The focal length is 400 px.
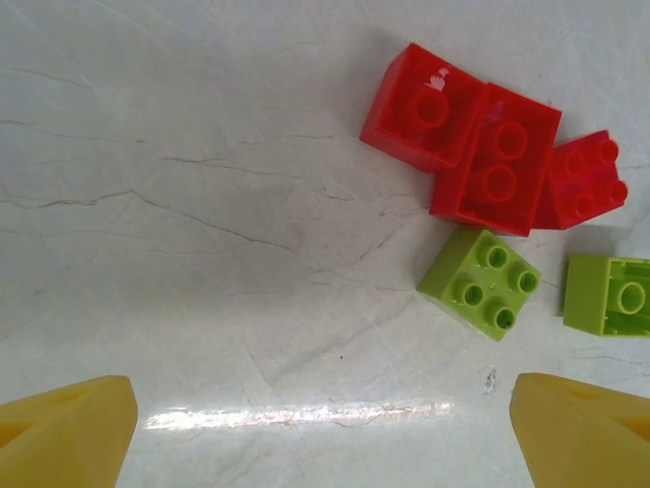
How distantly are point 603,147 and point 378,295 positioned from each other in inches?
4.10

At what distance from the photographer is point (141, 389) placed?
14.2 centimetres

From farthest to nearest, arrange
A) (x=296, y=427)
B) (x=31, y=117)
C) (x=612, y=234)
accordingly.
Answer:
(x=612, y=234) → (x=296, y=427) → (x=31, y=117)

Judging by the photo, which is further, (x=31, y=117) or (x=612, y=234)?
(x=612, y=234)

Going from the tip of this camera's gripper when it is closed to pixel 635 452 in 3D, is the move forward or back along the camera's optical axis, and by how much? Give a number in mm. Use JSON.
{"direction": "back", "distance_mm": 34}

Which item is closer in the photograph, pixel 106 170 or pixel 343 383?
pixel 106 170

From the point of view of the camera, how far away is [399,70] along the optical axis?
13.0 cm

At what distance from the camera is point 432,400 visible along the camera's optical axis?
166 millimetres

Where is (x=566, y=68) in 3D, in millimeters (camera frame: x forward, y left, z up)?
(170, -106, 76)

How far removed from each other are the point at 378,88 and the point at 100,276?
12.2 cm

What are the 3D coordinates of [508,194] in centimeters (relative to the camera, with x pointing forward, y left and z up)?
(14.3, -6.8, 1.8)

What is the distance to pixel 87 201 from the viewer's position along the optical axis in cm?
13.4

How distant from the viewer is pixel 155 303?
141mm

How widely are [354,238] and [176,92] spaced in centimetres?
8.3

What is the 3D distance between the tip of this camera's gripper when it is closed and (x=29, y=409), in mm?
58

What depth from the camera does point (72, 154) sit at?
0.132 metres

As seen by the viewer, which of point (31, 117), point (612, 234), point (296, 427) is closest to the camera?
point (31, 117)

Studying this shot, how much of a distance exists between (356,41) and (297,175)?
0.056 m

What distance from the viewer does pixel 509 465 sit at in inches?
6.96

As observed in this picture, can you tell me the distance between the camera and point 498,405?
173 mm

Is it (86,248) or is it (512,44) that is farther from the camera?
(512,44)

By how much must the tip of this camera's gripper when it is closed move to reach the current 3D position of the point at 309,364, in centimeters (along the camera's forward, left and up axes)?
(6.1, 0.5, -1.1)

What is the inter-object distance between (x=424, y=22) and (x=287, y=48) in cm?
5.6

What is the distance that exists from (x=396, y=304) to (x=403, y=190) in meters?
0.045

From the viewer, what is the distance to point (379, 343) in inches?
6.28

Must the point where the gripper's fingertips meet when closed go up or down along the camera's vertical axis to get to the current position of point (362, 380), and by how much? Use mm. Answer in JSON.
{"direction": "down", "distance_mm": 19}

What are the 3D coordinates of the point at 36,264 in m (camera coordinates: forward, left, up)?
(0.132, 0.095, -0.007)
